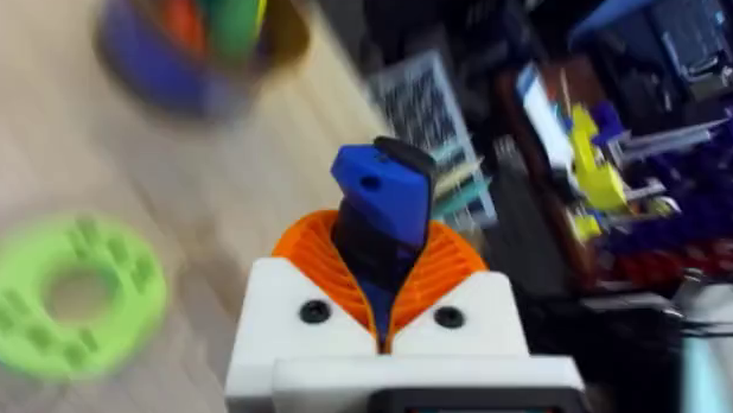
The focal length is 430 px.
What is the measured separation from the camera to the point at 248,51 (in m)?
0.314

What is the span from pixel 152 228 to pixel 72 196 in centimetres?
4.9

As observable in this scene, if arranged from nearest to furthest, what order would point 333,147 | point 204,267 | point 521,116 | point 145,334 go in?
point 145,334
point 204,267
point 333,147
point 521,116

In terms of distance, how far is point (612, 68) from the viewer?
2924 millimetres

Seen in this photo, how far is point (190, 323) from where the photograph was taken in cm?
29.2

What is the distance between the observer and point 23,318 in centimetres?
21.2

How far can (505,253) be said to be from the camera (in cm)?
273.0

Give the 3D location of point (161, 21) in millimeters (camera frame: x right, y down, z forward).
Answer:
(-119, -108, 253)

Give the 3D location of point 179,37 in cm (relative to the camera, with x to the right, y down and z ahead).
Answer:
(-11.1, -10.1, 25.7)

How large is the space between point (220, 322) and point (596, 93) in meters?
2.329

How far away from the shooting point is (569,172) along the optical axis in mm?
1359

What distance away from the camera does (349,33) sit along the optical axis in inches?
81.72

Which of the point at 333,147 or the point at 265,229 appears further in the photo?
the point at 333,147

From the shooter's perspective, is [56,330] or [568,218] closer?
[56,330]

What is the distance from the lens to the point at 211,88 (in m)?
0.298

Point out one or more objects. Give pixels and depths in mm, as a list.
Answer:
- screwdriver (382, 217): 160 mm

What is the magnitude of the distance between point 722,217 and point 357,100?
2.742 metres

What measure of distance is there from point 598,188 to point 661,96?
2063mm
